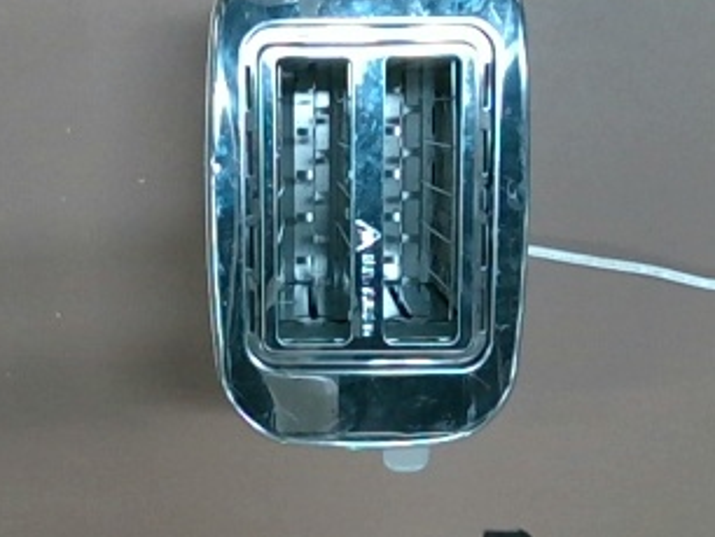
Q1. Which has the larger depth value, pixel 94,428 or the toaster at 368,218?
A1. Probably pixel 94,428.

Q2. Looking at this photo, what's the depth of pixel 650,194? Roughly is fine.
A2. 63 centimeters, roughly.

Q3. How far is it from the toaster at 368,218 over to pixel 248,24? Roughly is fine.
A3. roughly 11 centimeters

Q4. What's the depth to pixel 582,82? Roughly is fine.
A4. I'd estimate 61 centimeters.

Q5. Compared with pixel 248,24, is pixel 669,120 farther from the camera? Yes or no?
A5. yes

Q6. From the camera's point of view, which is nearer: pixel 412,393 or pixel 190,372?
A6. It's pixel 412,393.

